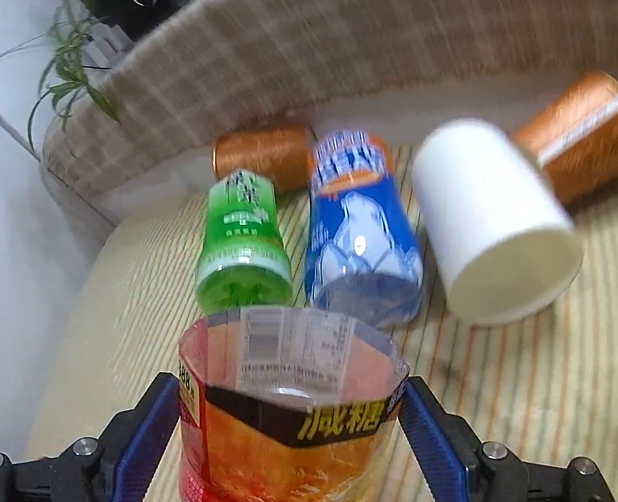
the white paper cup @ x=493, y=225 depth estimate = 0.13 m
measured distance the red-orange cut-bottle cup @ x=284, y=463 to the white paper cup @ x=493, y=225 = 0.12 m
the surface at x=65, y=92 distance from viewpoint = 0.28 m
the red-orange cut-bottle cup @ x=284, y=463 depth (from camera) = 0.08 m
front-most of the surface at x=133, y=217, the surface at x=400, y=126 = the surface at x=400, y=126
the surface at x=367, y=83 compared to the surface at x=337, y=26, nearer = the surface at x=337, y=26
the surface at x=81, y=462 distance from lens = 0.06 m
the surface at x=476, y=281 depth (from camera) = 0.14 m
